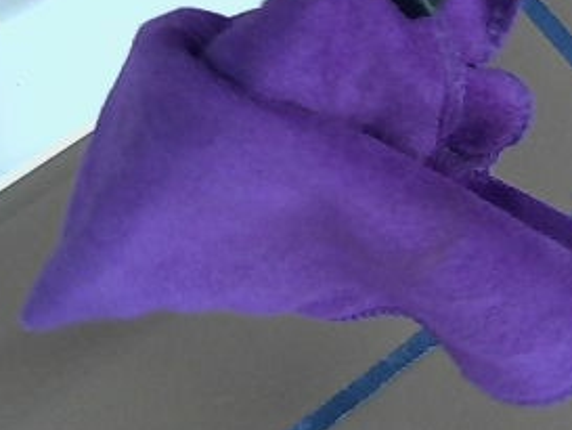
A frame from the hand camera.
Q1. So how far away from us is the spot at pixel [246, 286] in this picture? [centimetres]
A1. About 17.6 cm from the camera.

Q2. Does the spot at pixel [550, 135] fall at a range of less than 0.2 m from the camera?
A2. no

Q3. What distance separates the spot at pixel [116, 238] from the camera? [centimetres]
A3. Approximately 16.8 cm.

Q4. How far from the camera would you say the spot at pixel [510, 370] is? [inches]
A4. Approximately 7.0 in.

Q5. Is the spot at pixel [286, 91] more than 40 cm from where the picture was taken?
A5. no

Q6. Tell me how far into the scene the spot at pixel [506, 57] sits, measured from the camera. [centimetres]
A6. 41.7 cm, roughly.

